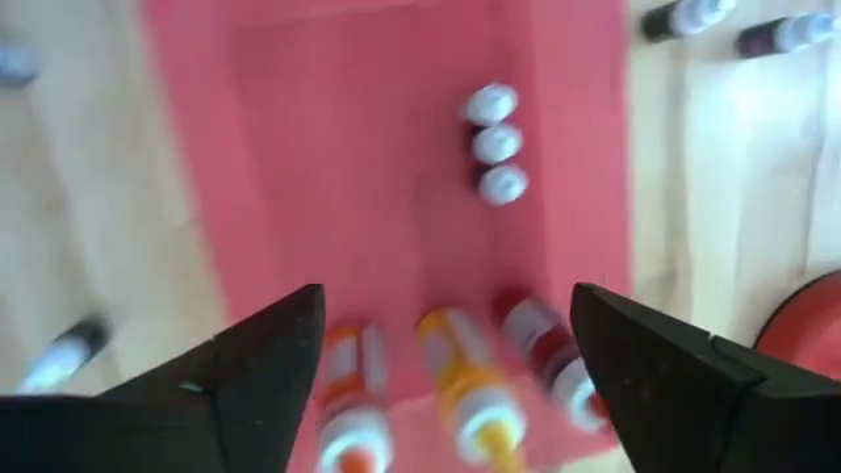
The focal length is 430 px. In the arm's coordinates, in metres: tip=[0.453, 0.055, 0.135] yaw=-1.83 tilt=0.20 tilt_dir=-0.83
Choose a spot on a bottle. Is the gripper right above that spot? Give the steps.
Bottle: pixel (486, 419)
Going straight down, the gripper lands at: (411, 221)
Error right in the picture ≈ 0.022 m
Error up in the picture ≈ -0.068 m
Picture right, in the arm's axes = (cos(yaw), sin(yaw)) = (cos(-1.83), sin(-1.83)) = (-0.256, -0.967)
Picture up, in the arm's axes = (-sin(yaw), cos(yaw)) = (0.967, -0.256)
Move = error right × picture right + error up × picture up = 0.022 × (-0.256, -0.967) + (-0.068) × (0.967, -0.256) = (-0.071, -0.004) m
Target = tip + move = (0.453, 0.055) + (-0.071, -0.004) = (0.382, 0.051) m
Length of the move = √((-0.071)² + (-0.004)²) = 0.071 m
Lined up (within 0.02 m)? 0.071 ≥ 0.02, so no
